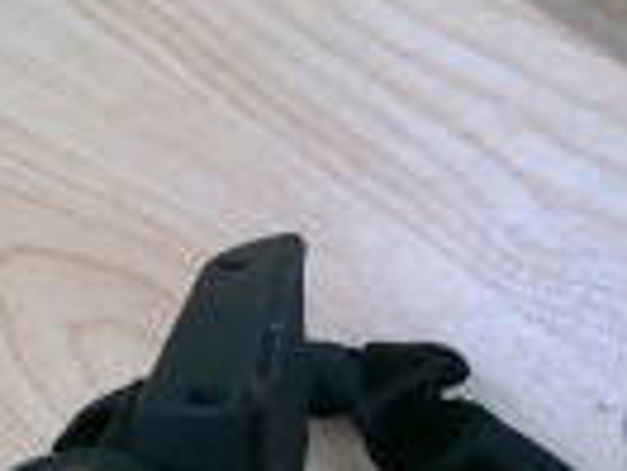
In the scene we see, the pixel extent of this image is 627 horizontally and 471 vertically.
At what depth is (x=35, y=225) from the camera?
0.18 meters

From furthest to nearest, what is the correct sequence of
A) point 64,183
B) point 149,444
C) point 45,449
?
point 64,183 > point 45,449 > point 149,444

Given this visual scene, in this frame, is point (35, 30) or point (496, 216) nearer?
point (496, 216)

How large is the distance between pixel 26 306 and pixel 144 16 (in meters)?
0.06

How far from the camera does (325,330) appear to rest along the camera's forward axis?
0.16 meters

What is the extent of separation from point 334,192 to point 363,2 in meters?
0.04

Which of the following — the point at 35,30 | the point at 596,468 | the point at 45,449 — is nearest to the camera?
the point at 596,468

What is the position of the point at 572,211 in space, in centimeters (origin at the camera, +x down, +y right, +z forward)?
(-0.4, 4.1, 16.0)

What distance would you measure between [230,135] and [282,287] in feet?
0.29

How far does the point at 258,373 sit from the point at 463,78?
10.8cm

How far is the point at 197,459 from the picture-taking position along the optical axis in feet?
0.24

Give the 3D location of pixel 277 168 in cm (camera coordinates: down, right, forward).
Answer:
(-1.1, -0.6, 17.5)

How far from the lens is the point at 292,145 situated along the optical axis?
177mm

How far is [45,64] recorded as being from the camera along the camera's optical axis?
200 millimetres

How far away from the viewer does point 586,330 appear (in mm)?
148

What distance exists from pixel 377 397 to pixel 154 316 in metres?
0.05

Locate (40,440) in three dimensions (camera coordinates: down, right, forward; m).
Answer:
(0.031, -0.041, 0.156)

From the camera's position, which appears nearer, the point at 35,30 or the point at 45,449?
the point at 45,449

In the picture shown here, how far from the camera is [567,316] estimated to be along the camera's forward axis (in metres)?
0.15

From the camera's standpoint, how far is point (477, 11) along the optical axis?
0.610 ft

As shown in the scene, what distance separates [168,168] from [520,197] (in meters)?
0.06

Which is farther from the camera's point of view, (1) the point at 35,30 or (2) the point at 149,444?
(1) the point at 35,30

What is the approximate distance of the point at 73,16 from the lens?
8.09 inches
